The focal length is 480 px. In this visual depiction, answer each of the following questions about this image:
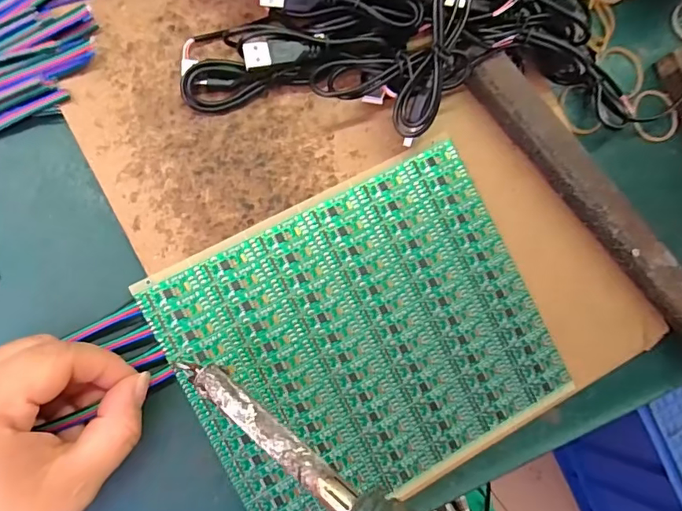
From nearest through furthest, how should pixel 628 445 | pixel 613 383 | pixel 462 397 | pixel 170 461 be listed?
pixel 170 461
pixel 462 397
pixel 613 383
pixel 628 445

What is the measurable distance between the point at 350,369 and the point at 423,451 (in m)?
0.061

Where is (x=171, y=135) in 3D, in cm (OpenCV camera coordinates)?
(-8.9, -6.1, 25.0)

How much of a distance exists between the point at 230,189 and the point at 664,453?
3.040ft

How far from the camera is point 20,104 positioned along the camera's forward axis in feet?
0.759

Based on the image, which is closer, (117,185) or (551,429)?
(117,185)

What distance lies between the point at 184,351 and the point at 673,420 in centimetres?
93.4

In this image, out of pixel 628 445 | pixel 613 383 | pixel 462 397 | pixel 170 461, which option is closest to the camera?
pixel 170 461

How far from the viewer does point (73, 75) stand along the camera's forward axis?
239mm

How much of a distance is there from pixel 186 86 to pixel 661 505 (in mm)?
1085

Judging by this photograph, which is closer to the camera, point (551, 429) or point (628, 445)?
point (551, 429)

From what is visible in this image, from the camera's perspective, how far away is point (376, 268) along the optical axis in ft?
0.881

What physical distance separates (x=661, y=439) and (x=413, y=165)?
83.9cm

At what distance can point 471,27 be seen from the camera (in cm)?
28.2

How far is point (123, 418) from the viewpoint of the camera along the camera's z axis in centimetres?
19.3

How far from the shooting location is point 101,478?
182 millimetres

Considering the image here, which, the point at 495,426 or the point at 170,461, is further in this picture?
the point at 495,426

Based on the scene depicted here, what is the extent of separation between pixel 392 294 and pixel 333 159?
81 mm

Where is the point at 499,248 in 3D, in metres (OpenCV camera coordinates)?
(0.089, -0.002, 0.288)

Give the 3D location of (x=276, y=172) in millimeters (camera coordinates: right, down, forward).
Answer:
(-36, -43, 263)

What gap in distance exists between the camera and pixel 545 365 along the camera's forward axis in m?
0.285

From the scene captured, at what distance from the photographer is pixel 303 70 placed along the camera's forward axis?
0.852 ft

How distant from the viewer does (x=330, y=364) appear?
0.253 m
